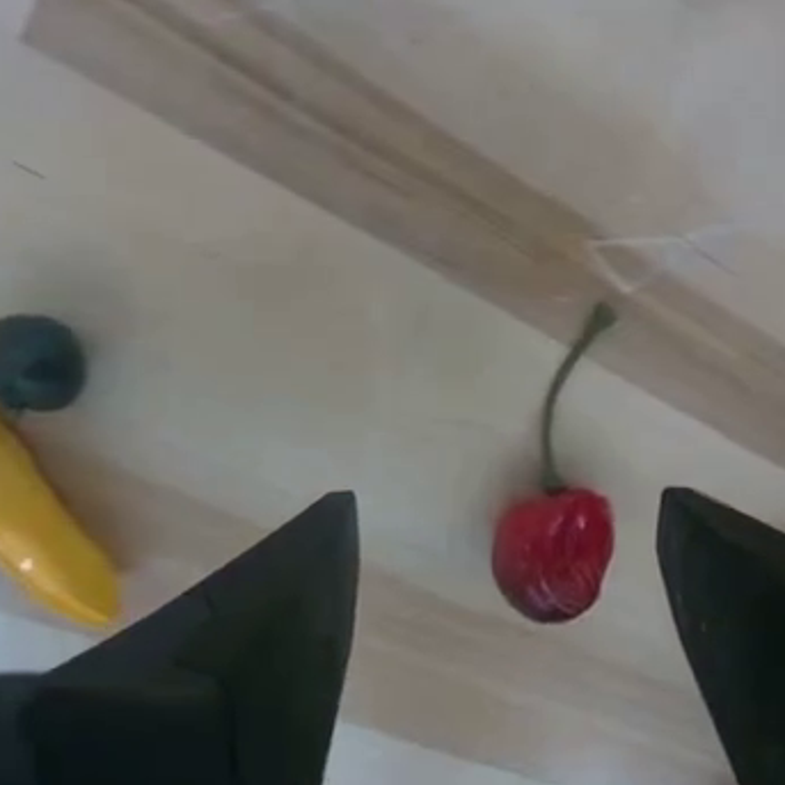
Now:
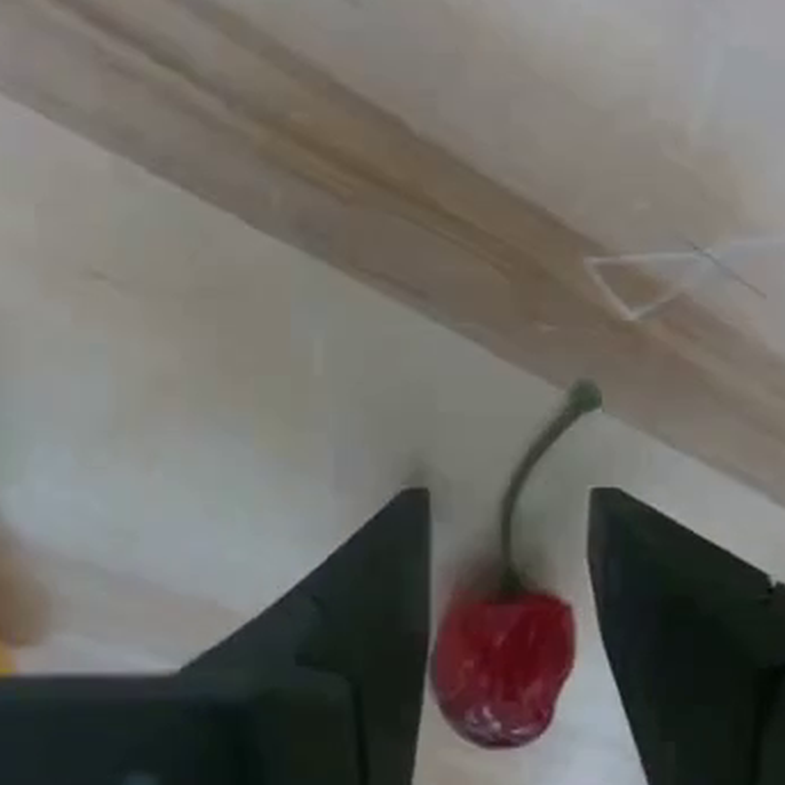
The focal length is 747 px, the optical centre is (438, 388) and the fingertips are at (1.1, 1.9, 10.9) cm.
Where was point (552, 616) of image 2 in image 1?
[592, 508]
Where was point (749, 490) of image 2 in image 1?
[731, 441]
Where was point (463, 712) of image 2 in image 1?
[524, 592]
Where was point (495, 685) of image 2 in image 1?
[548, 566]
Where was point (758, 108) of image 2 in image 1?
[720, 124]
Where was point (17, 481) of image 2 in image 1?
[136, 421]
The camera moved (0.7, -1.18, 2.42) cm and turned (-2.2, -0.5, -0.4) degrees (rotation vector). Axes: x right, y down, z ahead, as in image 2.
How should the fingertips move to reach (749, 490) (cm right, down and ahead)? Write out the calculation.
Match in image 1: (731, 441)
Lens distortion: small
With the camera's turn undone = (731, 441) rotated by (2.2, 0.5, 0.4) degrees = (738, 414)
Parallax in y = 414 - 490 = -76 px
Pixels from centre = 414 - 388 = 26 px
Depth = (focal length * move down - pixels from centre * move ahead) / parallax = (747 * (-1.18) - 26 * 2.42) / (-76) = (-881.46 - 62.92) / (-76) = -944.38 / (-76) = 12.4 cm
Right of the camera = (x - centre x) * depth / focal length = (749 - 438) * 12.4 / 747 = 5.2 cm
Down from the camera = (y - centre y) * depth / focal length = (490 - 388) * 12.4 / 747 = 1.7 cm
Offset = (right, down, depth) - fingertips = (5.2, 1.7, 12.4) - (1.1, 1.9, 10.9) = (4.1, -0.2, 1.5) cm
If I closed now, would that point be between the fingertips? maybe
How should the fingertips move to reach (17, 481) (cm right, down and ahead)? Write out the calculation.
Match in image 1: (136, 421)
Lens distortion: small
With the camera's turn undone = (136, 421) rotated by (2.2, 0.5, 0.4) degrees = (144, 390)
Parallax in x = 144 - 17 = 127 px
Pixels from centre = 144 - 438 = -294 px
Depth = (focal length * move right - pixels from centre * move ahead) / parallax = (747 * 0.7 - (-294) * 2.42) / 127 = (522.9 - (-711.48)) / 127 = 1234.38 / 127 = 9.7 cm
Right of the camera = (x - centre x) * depth / focal length = (17 - 438) * 9.7 / 747 = -5.5 cm
Down from the camera = (y - centre y) * depth / focal length = (481 - 388) * 9.7 / 747 = 1.2 cm
Offset = (right, down, depth) - fingertips = (-5.5, 1.2, 9.7) - (1.1, 1.9, 10.9) = (-6.6, -0.7, -1.2) cm
If I closed now, would that point be between the fingertips? no
